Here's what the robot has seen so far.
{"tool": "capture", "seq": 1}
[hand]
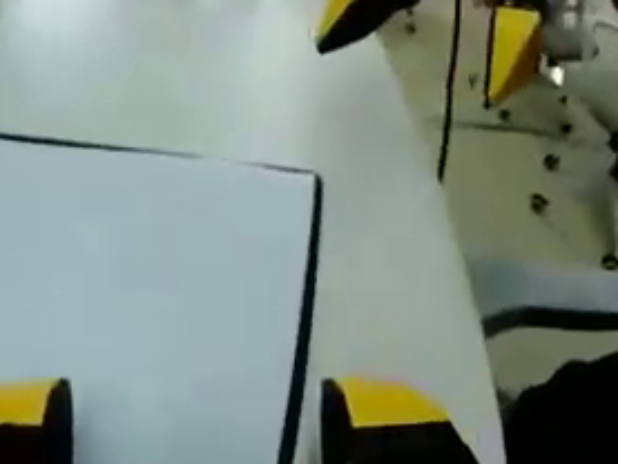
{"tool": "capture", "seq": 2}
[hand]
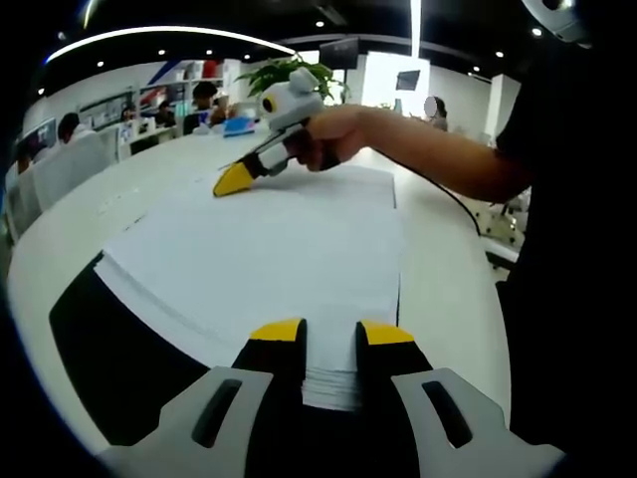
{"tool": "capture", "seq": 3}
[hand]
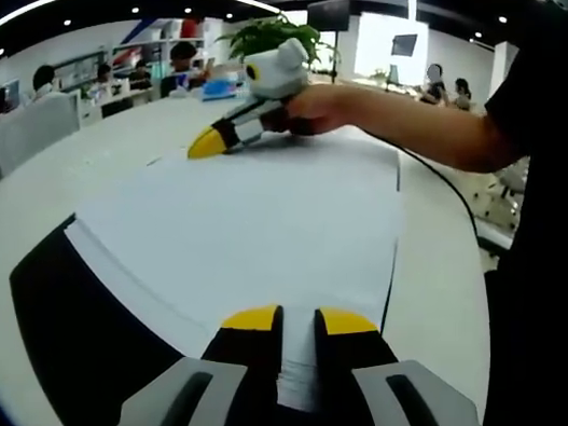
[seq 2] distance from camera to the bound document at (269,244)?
From the lens, the bound document at (269,244) is about 18.5 cm away.

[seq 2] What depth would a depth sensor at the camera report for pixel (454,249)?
Pixel (454,249) sits 20.2 cm from the camera.

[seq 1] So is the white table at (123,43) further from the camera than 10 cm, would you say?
Yes

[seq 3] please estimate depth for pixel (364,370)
The range from the camera to pixel (364,370) is 6.1 cm.

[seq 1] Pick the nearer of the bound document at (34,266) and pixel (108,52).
Of pixel (108,52) and the bound document at (34,266), the one nearer the lens is the bound document at (34,266).

